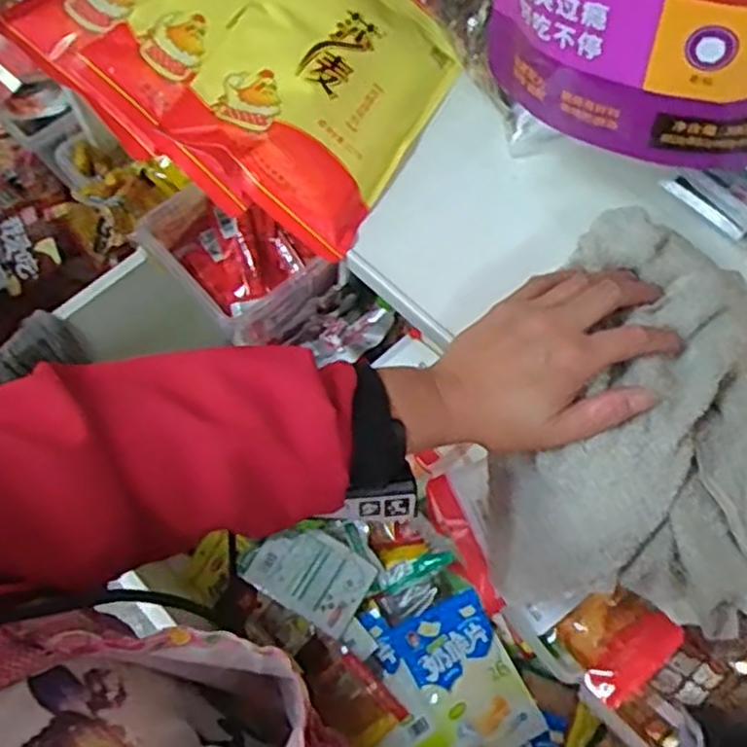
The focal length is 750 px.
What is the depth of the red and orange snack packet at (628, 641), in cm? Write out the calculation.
Opposite edges: (589, 687), (663, 613)
Actual size: about 8.5 cm
Size in the image = sqrt((663 - 589)^2 + (687 - 613)^2) = 105 px
Distance from the camera = focal length * actual size / size in the image = 750 * 8.5 / 105 = 60.7 cm
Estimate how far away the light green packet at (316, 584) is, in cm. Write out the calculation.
Opposite edges: (248, 552), (352, 619)
Actual size: about 20.3 cm
Size in the image = sqrt((352 - 248)^2 + (619 - 552)^2) = 124 px
Distance from the camera = focal length * actual size / size in the image = 750 * 20.3 / 124 = 122.8 cm
